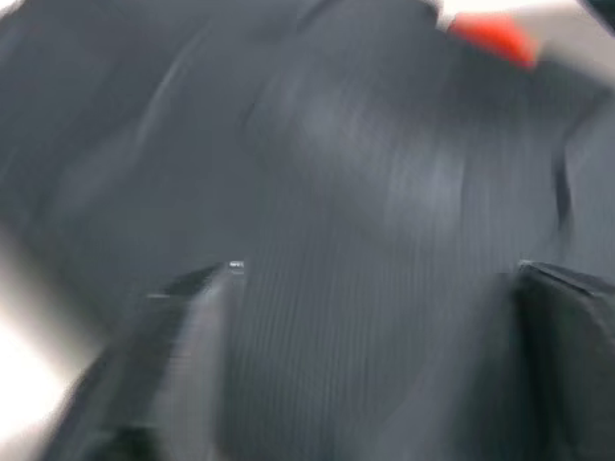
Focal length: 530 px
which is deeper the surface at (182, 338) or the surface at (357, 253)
the surface at (357, 253)
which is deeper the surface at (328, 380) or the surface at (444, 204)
the surface at (444, 204)
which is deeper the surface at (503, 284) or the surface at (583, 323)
the surface at (503, 284)
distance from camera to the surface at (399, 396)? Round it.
9 centimetres
